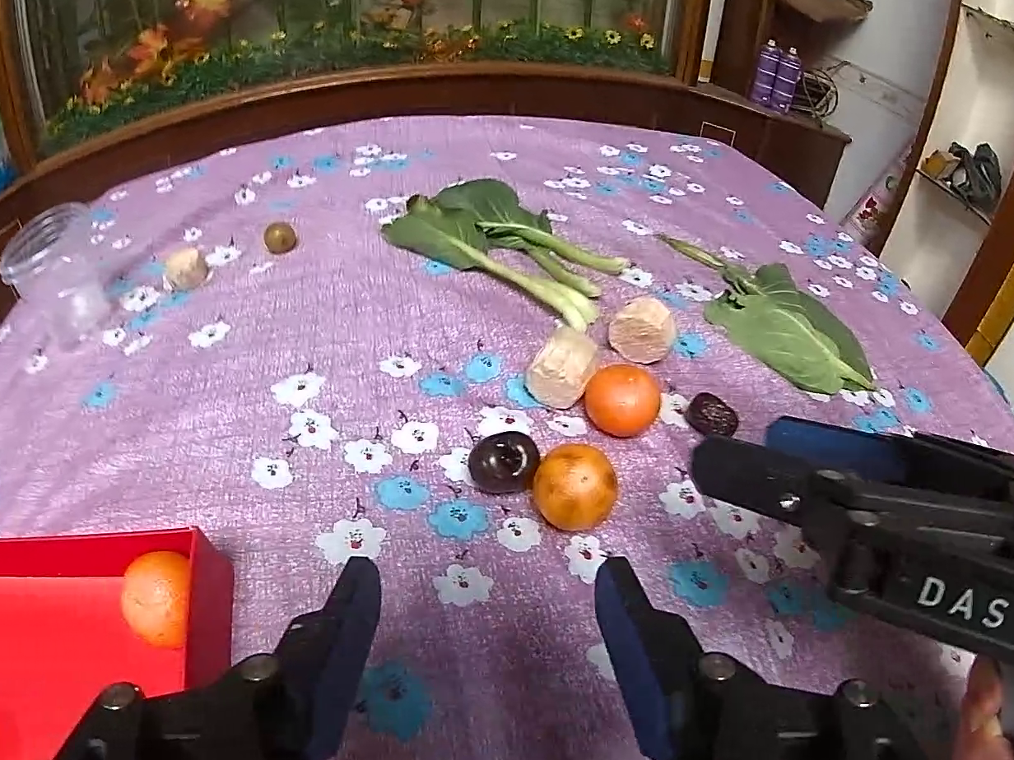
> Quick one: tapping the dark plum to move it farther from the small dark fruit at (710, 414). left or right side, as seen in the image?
Right
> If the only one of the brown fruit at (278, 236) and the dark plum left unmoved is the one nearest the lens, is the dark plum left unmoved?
Yes
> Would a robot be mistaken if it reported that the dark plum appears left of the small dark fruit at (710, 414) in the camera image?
No
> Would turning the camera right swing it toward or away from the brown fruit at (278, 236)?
Away from
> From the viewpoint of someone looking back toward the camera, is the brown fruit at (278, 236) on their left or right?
Right
